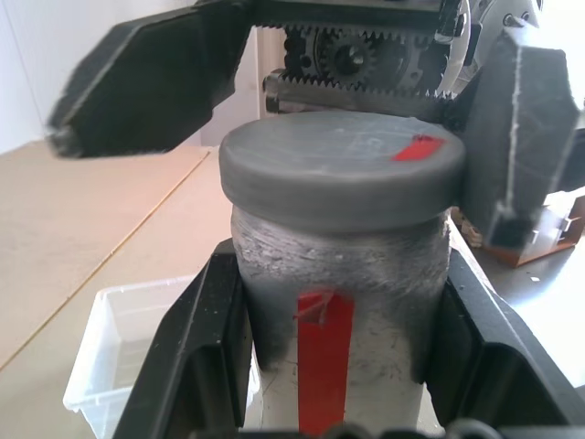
camera-to-point [329, 176] distance: 5.3 cm
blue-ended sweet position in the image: can't see any blue-ended sweet
the jar seen at [343, 303] distance from viewpoint: 6.1 cm
the lid seen at [340, 165] camera range: 5.6 cm
point [402, 416] distance to camera: 7.9 cm
